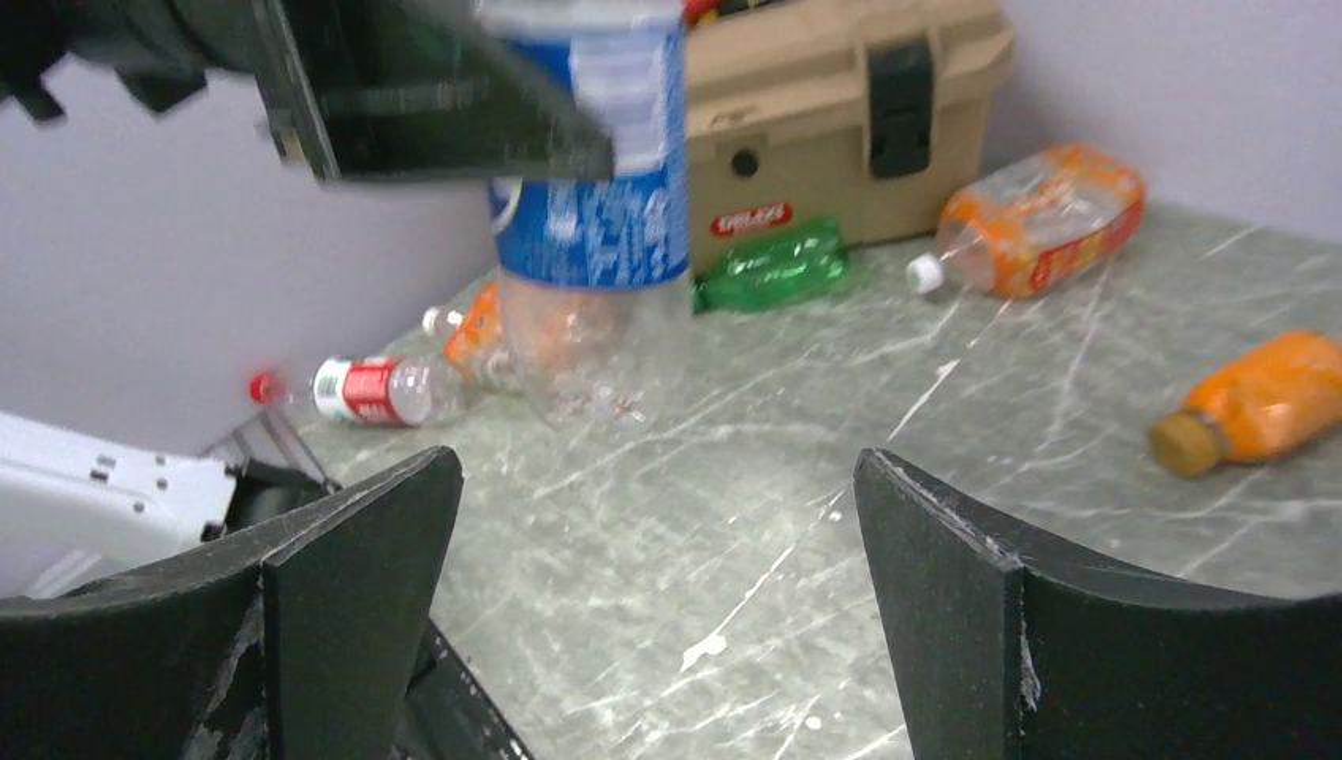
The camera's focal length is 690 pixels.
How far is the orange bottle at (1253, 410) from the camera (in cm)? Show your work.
Physical size ≈ 6.1 cm
Opposite edges: (1228, 366), (1277, 454)
Size in pixels = √((1277 - 1228)² + (454 - 366)²) = 101 px
Distance = focal length × physical size / size in pixels = 690 × 6.1 / 101 = 41.7 cm
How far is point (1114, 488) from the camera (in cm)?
46.4
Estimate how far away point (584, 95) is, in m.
0.180
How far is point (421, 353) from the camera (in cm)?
73.7
